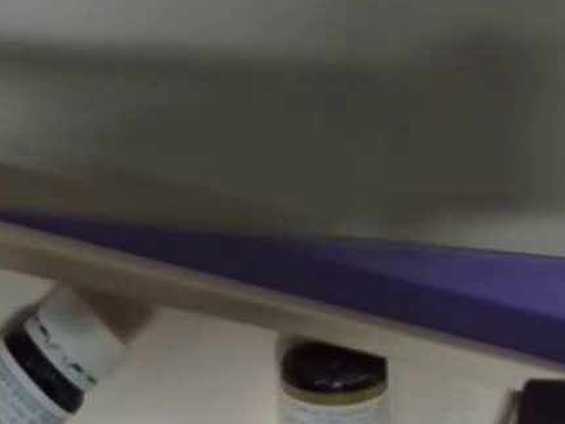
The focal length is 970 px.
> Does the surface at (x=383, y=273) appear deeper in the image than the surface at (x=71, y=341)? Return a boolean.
true
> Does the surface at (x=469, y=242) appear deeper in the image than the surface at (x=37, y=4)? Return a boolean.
true
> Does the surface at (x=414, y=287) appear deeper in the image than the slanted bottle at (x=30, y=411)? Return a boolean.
true
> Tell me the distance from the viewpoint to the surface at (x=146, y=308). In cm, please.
22.3 cm
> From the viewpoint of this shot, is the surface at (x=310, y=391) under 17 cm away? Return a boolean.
false
